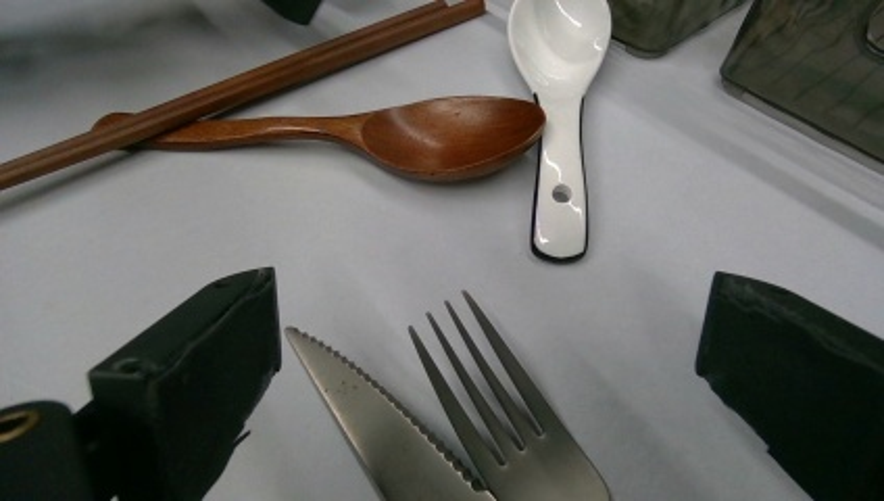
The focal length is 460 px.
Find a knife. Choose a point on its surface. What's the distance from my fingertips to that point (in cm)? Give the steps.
Where the fingertips would meet: at (477, 277), depth ≈ 11.2 cm
Knife: at (376, 416), depth ≈ 11.5 cm
Forward = object depth − fingertip depth = 11.5 − 11.2 = 0.3 cm
Right of the fingertips ≈ -2.5 cm
Down from the fingertips ≈ 3.6 cm
Total distance = √(forward² + right² + down²) = √(0.3² + (-2.5)² + 3.6²) = 4.4 cm
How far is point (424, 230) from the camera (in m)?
0.150
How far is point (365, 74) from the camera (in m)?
0.203
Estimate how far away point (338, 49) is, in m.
0.200
